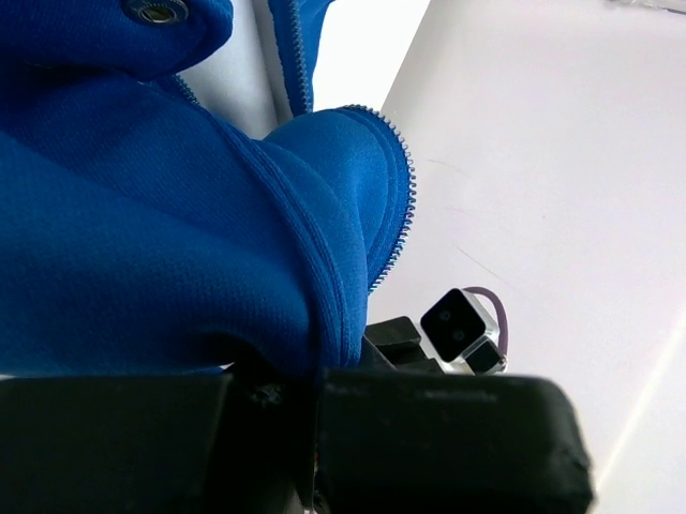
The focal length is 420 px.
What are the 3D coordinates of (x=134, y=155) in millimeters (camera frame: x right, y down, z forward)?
(-45, -22, 91)

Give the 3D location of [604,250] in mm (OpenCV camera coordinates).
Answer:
(411, -13, 662)

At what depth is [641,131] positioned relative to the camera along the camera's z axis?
2.192 feet

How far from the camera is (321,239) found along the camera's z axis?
93 mm

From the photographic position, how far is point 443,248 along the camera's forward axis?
2.406 feet

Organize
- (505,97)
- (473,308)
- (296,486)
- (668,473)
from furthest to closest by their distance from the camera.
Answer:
(505,97) > (668,473) > (473,308) > (296,486)

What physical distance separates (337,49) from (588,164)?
1.505ft

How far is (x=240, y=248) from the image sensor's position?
0.281 feet

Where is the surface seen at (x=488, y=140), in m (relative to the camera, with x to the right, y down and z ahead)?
(0.252, -0.204, 0.733)

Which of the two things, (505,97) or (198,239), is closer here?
(198,239)

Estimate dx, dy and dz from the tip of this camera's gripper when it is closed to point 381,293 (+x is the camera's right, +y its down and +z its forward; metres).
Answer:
(0.074, 0.046, 0.606)

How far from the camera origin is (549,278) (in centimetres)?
68.0

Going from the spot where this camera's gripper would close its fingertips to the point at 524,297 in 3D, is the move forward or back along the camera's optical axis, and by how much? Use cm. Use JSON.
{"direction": "forward", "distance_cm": 53.8}

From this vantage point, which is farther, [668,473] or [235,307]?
[668,473]

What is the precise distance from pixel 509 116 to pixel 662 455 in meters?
0.573

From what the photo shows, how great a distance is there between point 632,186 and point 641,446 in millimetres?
392

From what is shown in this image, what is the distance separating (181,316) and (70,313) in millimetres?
20

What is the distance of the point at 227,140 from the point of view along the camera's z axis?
0.318 feet

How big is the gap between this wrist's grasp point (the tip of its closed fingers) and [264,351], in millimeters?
67

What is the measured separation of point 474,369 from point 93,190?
269 mm

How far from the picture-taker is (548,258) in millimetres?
684

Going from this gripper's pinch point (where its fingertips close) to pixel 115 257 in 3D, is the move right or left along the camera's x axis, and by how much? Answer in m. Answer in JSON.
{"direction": "left", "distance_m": 0.035}

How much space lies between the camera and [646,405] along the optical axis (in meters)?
0.616

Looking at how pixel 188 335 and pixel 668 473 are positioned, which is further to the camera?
pixel 668 473

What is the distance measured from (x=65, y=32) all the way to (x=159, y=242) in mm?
56

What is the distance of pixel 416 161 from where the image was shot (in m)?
0.763

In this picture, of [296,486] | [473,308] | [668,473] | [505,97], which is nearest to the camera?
[296,486]
